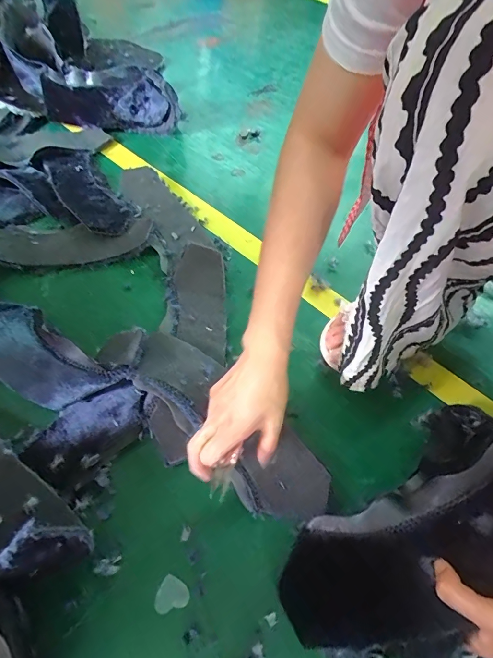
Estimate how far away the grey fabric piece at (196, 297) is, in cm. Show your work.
Edge pixels: (197, 244), (200, 350)
Actual size: about 15.4 cm
Size in the image = sqrt((200 - 197)^2 + (350 - 244)^2) = 106 px
Focal length: about 370 px
Distance from the camera = focal length * actual size / size in the image = 370 * 15.4 / 106 = 53.8 cm
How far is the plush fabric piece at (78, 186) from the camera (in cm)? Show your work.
Edge pixels: (49, 147), (121, 234)
Actual size: about 20.5 cm
Size in the image = sqrt((121 - 49)^2 + (234 - 147)^2) = 113 px
Distance from the camera = focal length * actual size / size in the image = 370 * 20.5 / 113 = 67.1 cm
